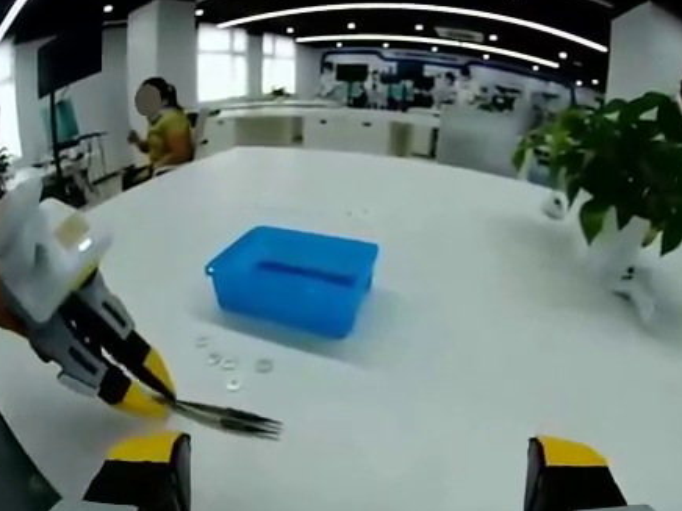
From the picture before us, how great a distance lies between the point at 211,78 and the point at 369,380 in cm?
603.0

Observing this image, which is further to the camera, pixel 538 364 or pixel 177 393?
pixel 538 364

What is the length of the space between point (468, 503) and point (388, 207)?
21.86 inches

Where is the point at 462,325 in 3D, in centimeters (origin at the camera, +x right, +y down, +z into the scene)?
(13.4, 7.7, 34.2)

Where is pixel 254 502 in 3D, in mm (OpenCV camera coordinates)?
(-61, 165, 172)

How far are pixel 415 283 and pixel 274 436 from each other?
262 mm

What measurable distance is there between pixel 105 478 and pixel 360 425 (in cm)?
20.5

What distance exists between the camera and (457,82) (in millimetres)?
4571

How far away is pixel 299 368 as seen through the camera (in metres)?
0.288

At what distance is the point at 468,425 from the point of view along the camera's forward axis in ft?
0.752

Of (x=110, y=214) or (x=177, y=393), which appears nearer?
(x=177, y=393)

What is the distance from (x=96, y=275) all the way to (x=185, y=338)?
0.132 metres

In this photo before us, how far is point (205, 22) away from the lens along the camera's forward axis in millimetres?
4236

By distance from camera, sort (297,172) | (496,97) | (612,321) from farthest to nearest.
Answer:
(496,97) > (297,172) > (612,321)

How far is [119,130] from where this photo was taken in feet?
12.310

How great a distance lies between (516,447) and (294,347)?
223mm

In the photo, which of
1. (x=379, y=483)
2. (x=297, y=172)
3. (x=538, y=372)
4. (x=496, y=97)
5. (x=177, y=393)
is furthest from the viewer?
(x=496, y=97)

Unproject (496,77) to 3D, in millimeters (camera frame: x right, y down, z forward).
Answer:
(2419, -2895, 4292)

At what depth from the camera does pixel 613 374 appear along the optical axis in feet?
0.846

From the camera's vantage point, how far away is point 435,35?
178.02 inches

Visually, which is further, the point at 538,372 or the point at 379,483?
the point at 538,372

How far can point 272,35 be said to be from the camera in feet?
17.469

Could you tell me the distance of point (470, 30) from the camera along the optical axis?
4.251 metres
